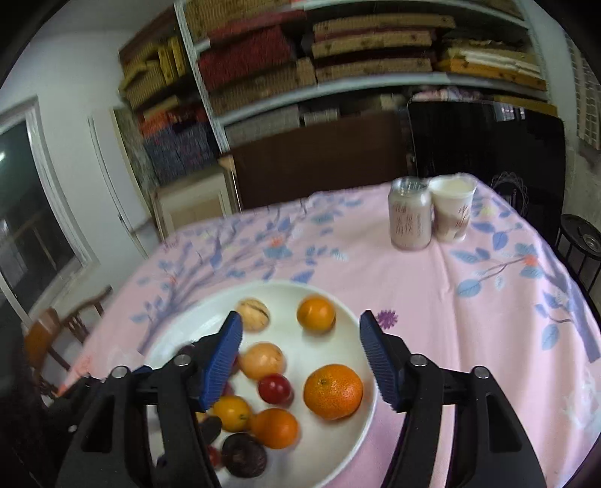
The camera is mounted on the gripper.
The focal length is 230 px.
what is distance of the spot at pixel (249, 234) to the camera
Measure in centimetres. 47.6 centimetres.
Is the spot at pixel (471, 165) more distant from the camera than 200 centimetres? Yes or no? No.
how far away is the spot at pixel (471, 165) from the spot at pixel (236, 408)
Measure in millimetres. 1118 millimetres.
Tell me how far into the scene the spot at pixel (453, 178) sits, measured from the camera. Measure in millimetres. 286 millimetres.
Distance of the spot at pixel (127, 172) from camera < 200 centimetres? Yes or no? Yes.
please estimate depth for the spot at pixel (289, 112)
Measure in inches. 37.5 inches.
